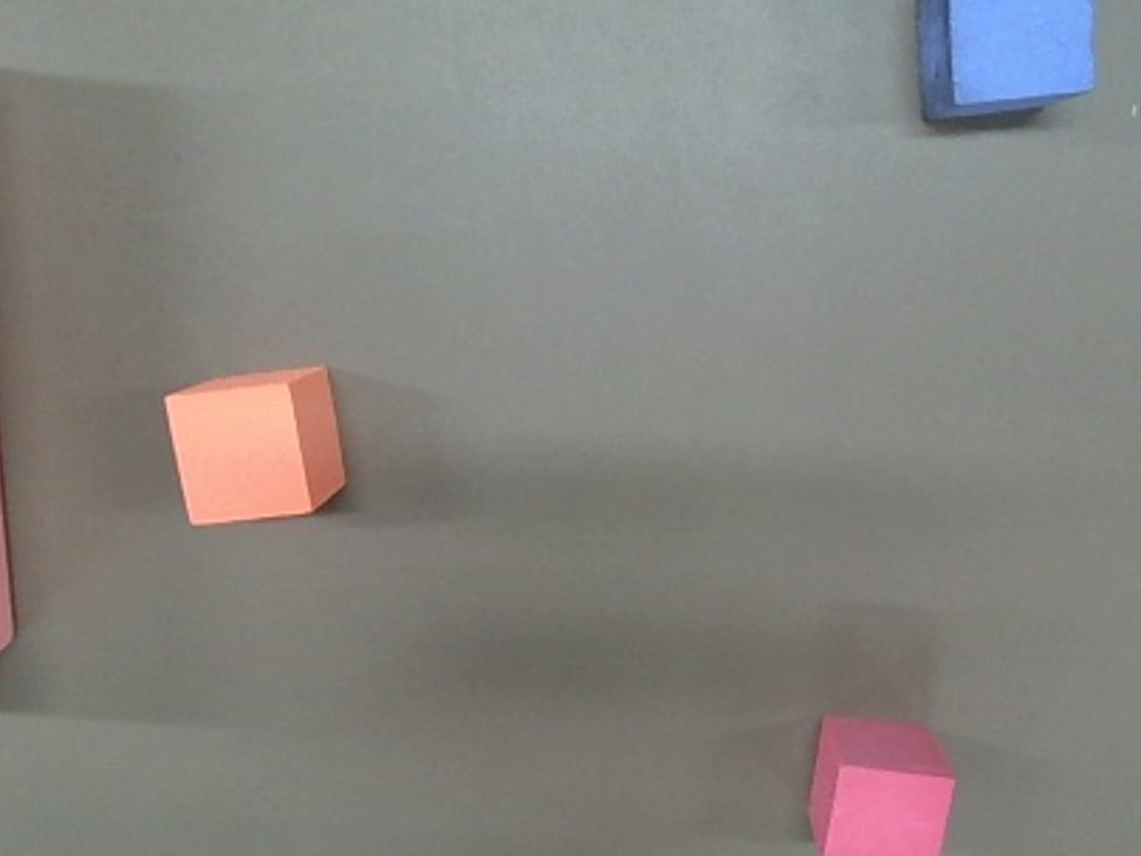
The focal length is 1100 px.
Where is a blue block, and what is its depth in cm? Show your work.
Location: (1001, 12)
Edge pixels: (917, 41), (1091, 20)
Size in the image = √((1091 - 917)² + (41 - 20)²) = 175 px
Physical size ≈ 7.4 cm
Depth = focal length × physical size / size in the image = 1100 × 7.4 / 175 = 46.5 cm
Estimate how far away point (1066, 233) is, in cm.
52.6
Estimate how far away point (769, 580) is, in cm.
57.6
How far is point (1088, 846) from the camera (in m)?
0.611
